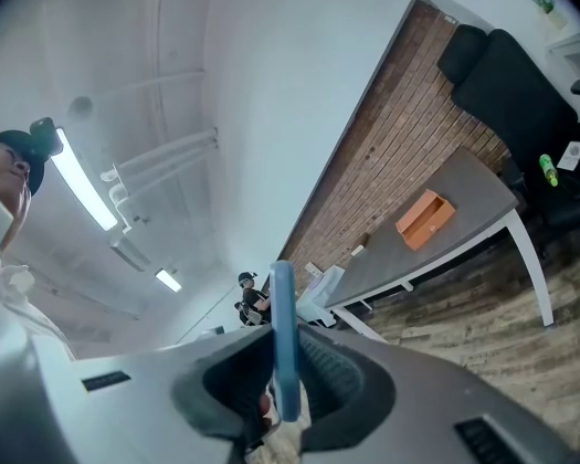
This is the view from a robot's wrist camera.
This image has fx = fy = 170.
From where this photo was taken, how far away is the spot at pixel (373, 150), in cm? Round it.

107 cm

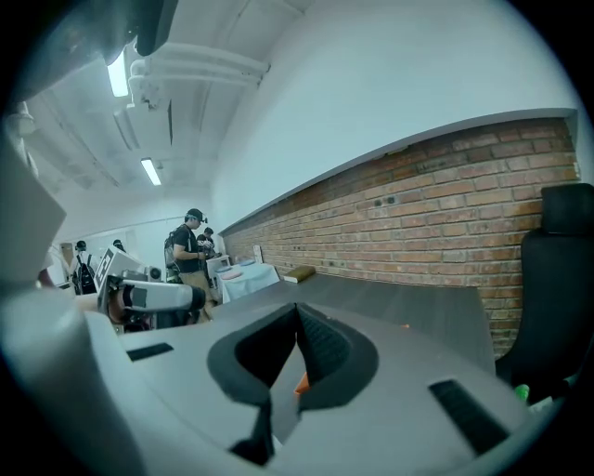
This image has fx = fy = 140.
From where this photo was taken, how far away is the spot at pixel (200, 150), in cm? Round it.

225 cm

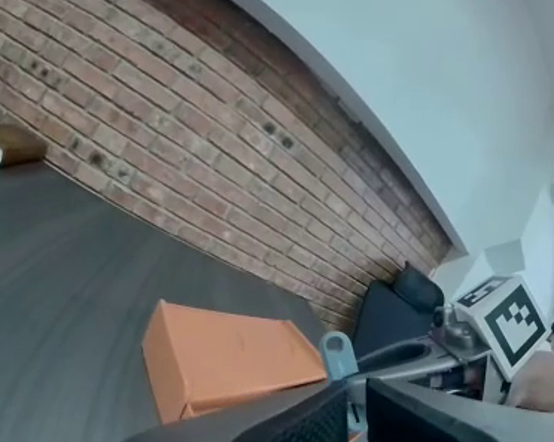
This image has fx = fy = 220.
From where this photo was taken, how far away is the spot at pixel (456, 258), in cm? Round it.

98 cm

